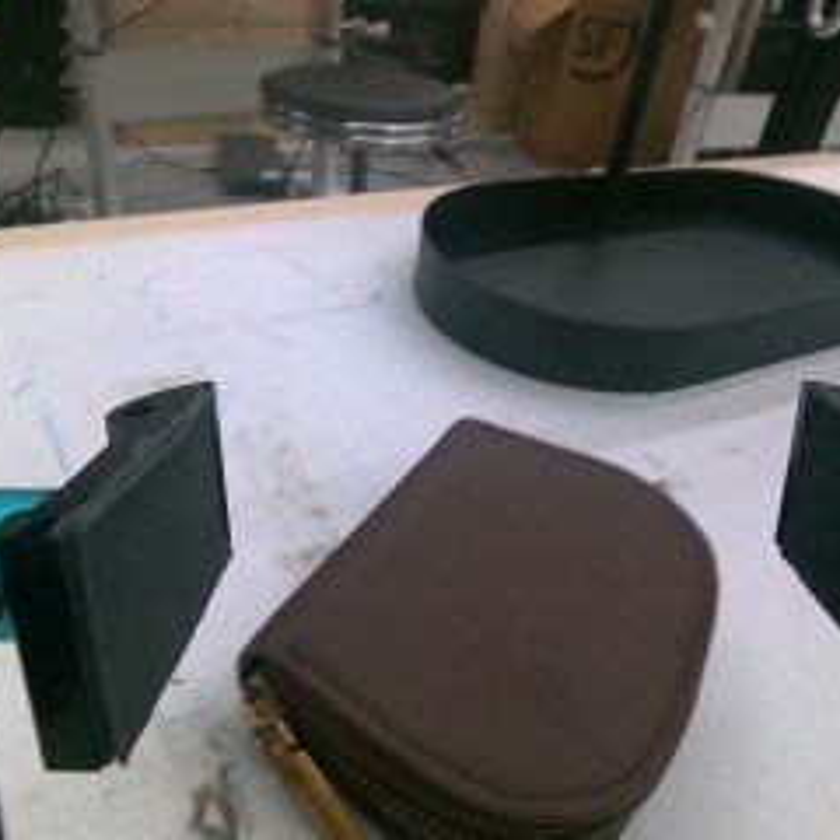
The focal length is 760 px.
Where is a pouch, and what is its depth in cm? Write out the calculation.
Pixel: (491, 645)
Endpoints: (358, 529), (642, 799)
Apparent size = sqrt((642 - 358)**2 + (799 - 529)**2) = 392 px
Real size ~ 8.3 cm
Distance from the camera = focal length * real size / apparent size = 760 * 8.3 / 392 = 16.1 cm
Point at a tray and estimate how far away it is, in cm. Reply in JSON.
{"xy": [673, 271], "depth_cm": 41.1}
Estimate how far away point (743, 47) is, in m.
2.137
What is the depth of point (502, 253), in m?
0.395
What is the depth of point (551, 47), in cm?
256.0
